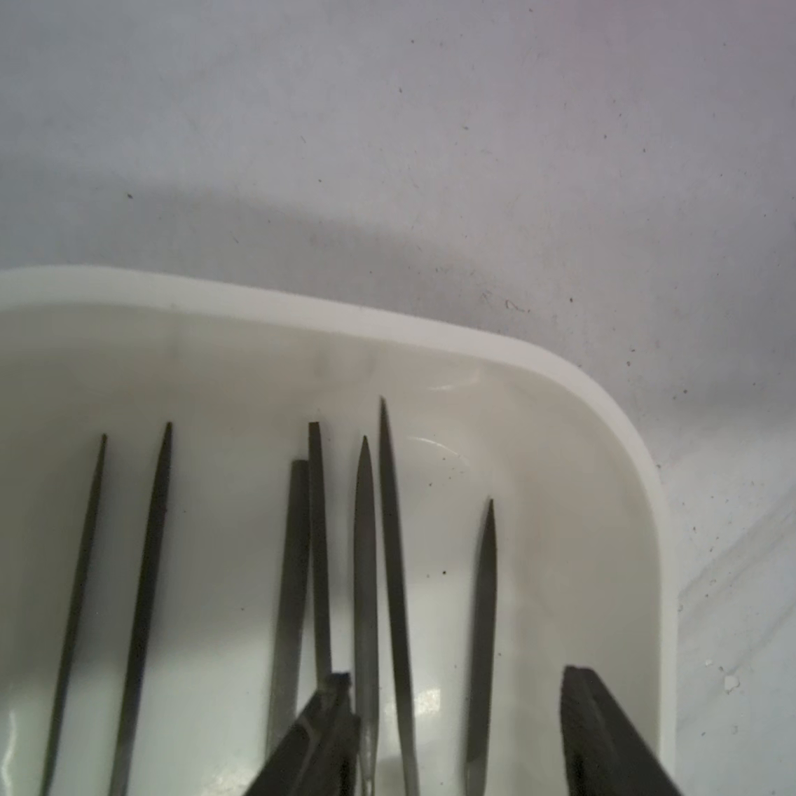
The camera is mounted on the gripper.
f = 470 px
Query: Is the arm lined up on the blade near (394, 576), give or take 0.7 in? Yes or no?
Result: no
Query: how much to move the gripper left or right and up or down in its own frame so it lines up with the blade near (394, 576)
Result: The gripper should go 1.6 cm left and 2.3 cm down.
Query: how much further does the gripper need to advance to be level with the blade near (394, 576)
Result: Estimated 5.3 cm.
